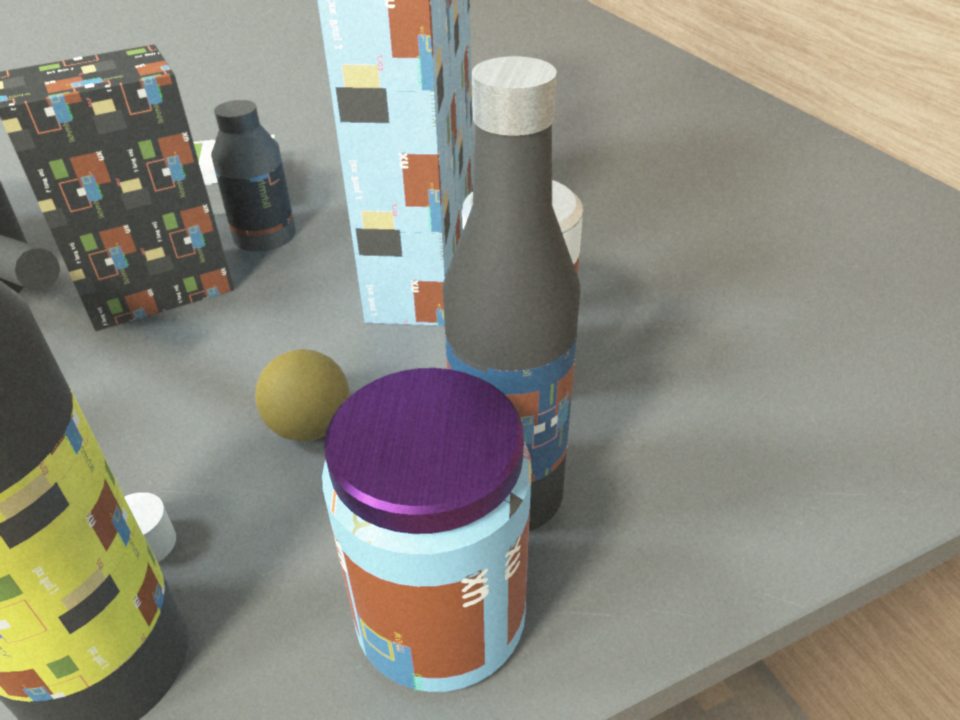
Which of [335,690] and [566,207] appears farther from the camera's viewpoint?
[566,207]

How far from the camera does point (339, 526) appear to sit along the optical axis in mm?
282

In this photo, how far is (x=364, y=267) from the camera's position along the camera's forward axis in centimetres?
50.8

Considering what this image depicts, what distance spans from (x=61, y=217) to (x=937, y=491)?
539mm

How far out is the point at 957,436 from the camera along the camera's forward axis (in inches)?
17.74

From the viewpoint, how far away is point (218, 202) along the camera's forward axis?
2.124ft

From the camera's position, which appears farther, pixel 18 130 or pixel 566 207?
pixel 18 130

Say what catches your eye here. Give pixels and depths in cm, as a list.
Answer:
- bottle (251, 179): 57.1 cm

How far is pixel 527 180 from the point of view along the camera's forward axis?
0.287 meters

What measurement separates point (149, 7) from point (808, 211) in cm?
94.2

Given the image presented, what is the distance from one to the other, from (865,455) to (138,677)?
0.390 meters

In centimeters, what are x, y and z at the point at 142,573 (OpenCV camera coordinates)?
(-13.7, 8.6, 31.2)

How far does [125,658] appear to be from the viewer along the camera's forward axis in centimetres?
31.1

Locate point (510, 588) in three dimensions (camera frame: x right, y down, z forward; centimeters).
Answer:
(1.2, 9.2, 31.1)

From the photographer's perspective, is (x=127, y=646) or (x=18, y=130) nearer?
(x=127, y=646)

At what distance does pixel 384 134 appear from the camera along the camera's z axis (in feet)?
1.462

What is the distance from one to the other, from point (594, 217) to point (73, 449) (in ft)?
1.543

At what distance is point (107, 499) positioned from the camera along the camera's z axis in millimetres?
285
